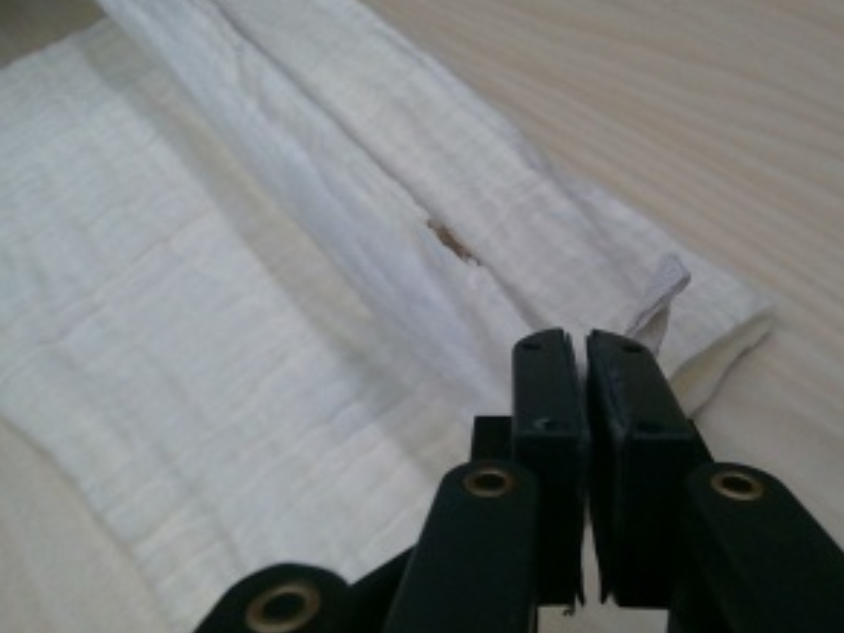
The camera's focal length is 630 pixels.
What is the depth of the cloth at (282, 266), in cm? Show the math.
Real size ~ 17.7 cm
Opposite edges: (19, 426), (514, 127)
Size in pixels = sqrt((514 - 19)**2 + (426 - 127)**2) = 578 px
Distance = focal length * real size / size in pixels = 630 * 17.7 / 578 = 19.3 cm
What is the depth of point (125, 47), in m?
0.266
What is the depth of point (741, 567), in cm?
5.7
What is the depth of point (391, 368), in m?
0.178
